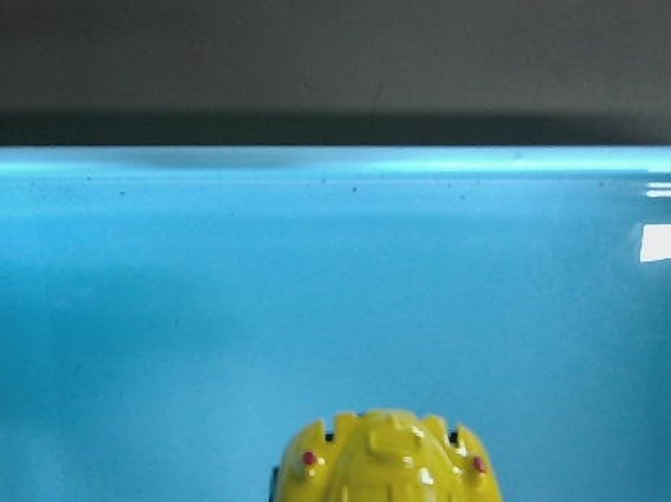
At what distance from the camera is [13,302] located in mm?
260

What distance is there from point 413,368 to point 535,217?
2.70 inches

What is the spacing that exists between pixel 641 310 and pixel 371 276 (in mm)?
97

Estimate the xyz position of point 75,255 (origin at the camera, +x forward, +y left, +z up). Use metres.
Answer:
(0.259, 0.091, -0.002)

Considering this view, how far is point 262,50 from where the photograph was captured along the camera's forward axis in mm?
253

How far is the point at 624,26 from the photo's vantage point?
25.7cm

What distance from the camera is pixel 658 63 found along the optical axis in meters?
0.259

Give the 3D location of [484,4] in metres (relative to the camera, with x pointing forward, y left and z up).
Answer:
(0.254, -0.050, 0.084)

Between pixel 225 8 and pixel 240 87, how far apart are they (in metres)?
0.027

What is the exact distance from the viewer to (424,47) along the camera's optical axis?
255 millimetres

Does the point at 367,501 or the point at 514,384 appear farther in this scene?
the point at 514,384

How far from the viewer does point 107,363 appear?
264 mm

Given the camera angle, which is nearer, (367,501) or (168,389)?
(367,501)

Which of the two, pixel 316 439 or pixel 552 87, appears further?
pixel 552 87

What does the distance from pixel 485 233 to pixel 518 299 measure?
1.04 inches

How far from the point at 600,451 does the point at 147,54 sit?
21.3 centimetres

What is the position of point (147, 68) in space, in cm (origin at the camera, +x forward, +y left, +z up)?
(25.3, 6.4, 6.2)

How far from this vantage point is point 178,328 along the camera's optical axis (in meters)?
0.263

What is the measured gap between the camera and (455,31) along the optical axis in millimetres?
255

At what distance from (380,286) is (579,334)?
2.87 inches

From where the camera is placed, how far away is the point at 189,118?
0.255 m
